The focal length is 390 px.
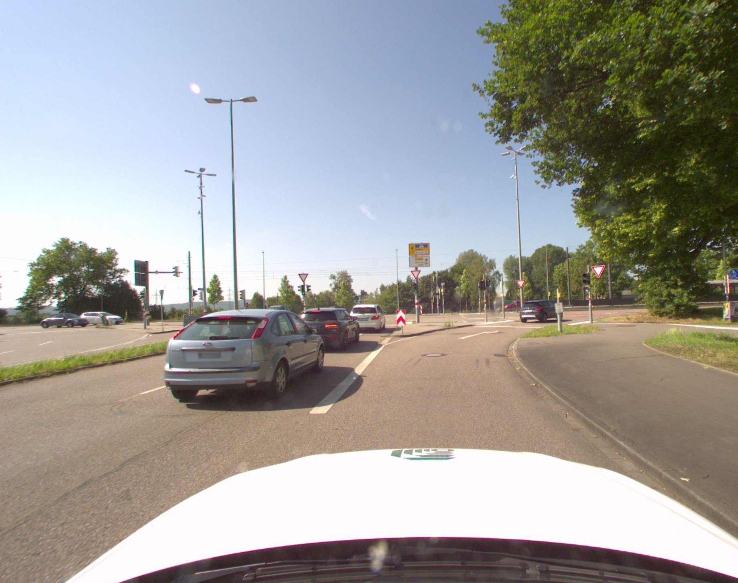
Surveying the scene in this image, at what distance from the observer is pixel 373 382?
7.57m

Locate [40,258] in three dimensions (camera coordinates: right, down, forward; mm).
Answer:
(-54523, -5345, 73464)

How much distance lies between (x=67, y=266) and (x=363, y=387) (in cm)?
8094

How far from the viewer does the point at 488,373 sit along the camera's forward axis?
26.5 ft

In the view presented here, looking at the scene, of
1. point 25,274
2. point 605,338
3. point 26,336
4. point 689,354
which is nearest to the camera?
point 689,354

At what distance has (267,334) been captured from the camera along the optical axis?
6430mm

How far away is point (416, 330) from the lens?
826 inches

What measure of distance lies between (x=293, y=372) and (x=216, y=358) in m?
1.76

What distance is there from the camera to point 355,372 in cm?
899

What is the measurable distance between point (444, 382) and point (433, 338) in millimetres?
9693

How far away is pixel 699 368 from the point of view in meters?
6.08

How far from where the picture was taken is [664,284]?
72.7 feet

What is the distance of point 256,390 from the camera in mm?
6594

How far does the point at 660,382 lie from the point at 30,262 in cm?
8713

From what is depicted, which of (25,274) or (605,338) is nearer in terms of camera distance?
(605,338)

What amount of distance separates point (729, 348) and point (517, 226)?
24722 mm

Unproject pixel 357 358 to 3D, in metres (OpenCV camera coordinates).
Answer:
(-0.25, 1.92, 11.24)

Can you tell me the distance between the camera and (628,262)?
2606 cm

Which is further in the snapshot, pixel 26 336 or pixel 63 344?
pixel 26 336

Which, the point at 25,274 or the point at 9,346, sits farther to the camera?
the point at 25,274

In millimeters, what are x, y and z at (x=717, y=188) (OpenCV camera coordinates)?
(9094, -2661, 9075)

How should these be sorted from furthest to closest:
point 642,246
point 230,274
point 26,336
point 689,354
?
point 26,336 → point 642,246 → point 230,274 → point 689,354

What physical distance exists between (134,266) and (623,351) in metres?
41.8
